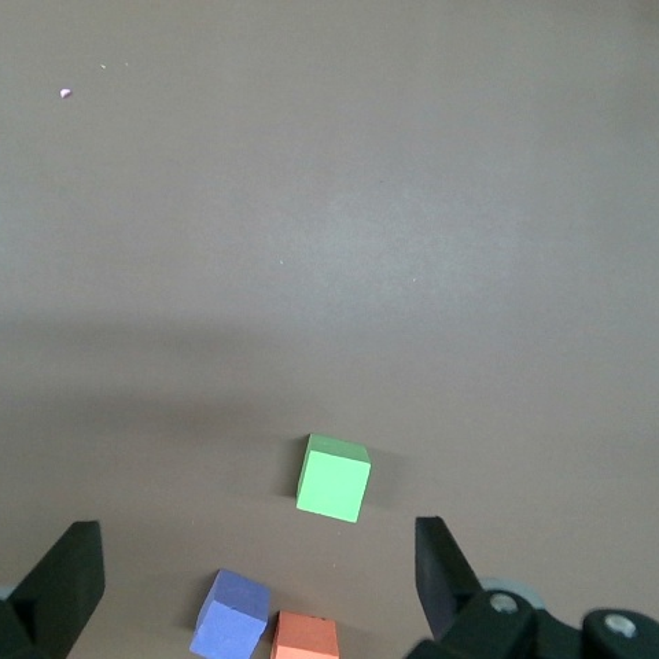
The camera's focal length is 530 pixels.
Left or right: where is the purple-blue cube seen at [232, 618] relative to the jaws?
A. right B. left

B

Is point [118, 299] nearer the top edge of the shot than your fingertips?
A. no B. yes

B

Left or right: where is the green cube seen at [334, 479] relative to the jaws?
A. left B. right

B

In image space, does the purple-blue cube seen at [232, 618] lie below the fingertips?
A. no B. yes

B

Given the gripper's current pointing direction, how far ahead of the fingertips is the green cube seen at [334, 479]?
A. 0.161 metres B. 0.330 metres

B

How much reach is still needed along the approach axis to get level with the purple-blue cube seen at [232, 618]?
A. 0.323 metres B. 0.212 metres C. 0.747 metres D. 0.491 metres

A

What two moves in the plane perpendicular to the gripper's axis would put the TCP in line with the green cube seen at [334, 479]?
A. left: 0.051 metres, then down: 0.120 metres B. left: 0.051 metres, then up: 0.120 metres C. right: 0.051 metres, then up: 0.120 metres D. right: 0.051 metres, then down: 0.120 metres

D

